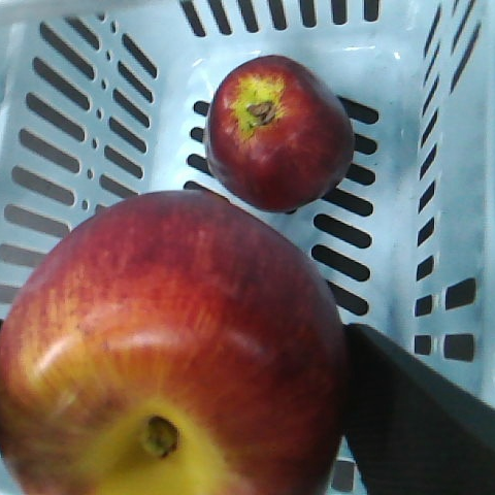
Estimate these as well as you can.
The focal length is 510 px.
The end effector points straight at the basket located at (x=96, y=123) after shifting 4.3 centimetres to the left and 2.7 centimetres up.
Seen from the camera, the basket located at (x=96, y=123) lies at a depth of 26.7 centimetres.
